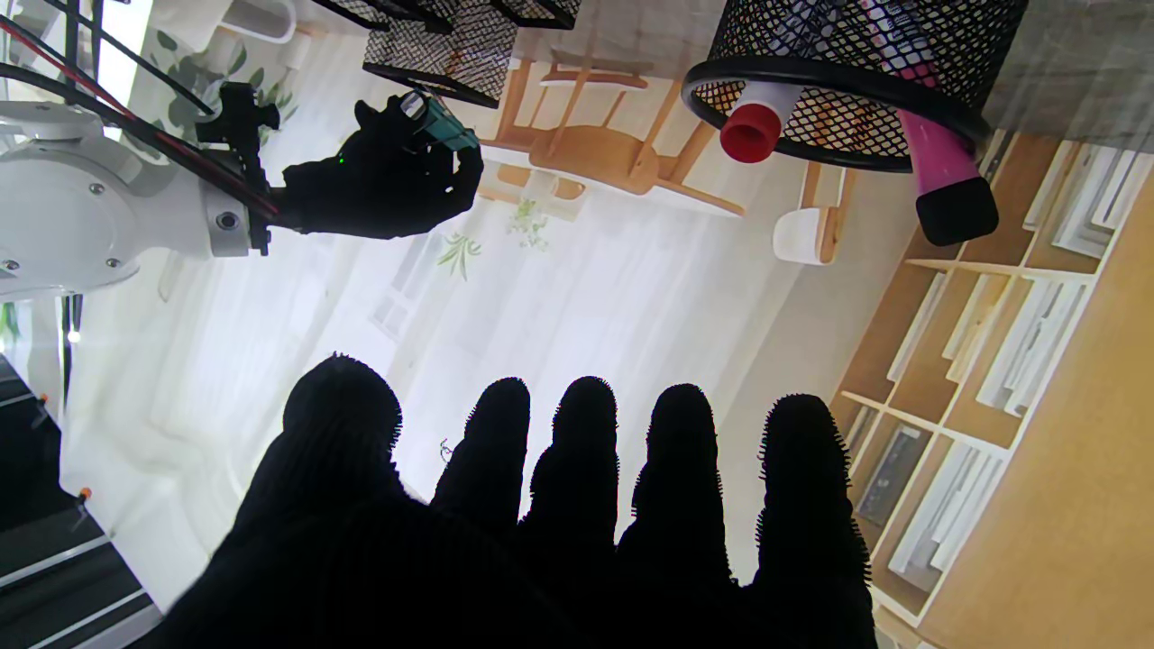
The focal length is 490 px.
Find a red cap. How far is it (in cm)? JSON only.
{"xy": [751, 132], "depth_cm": 12.7}
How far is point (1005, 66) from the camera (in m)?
0.273
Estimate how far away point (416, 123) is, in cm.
36.2
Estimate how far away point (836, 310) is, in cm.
39.0
